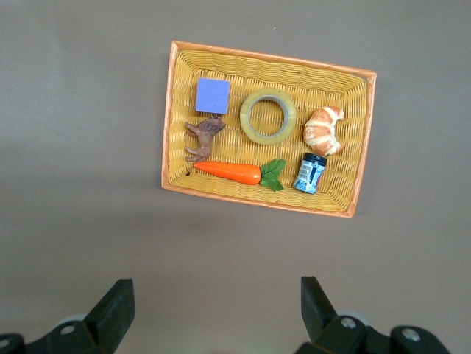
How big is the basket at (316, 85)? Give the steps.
Physical size: about 39.7 cm
Edges: (165, 115), (367, 145)
Apparent size = sqrt((367 - 165)^2 + (145 - 115)^2) = 204 px
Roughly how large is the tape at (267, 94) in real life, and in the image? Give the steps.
Physical size: about 10.8 cm
Edges: (268, 88), (268, 144)
Apparent size = 144 - 88 = 56 px
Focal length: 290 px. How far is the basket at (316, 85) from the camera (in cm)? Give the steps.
Distance from the camera = focal length * physical size / apparent size = 290 * 39.7 / 204 = 56.4 cm
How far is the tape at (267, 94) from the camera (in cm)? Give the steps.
Distance from the camera = focal length * physical size / apparent size = 290 * 10.8 / 56 = 55.9 cm
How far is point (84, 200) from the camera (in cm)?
63.6
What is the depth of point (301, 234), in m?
0.638
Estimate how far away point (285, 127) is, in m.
0.565
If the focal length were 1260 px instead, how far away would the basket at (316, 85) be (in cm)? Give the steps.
Distance from the camera = focal length * physical size / apparent size = 1260 * 39.7 / 204 = 245.2 cm
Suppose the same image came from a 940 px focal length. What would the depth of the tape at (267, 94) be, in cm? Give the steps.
Distance from the camera = focal length * physical size / apparent size = 940 * 10.8 / 56 = 181.3 cm
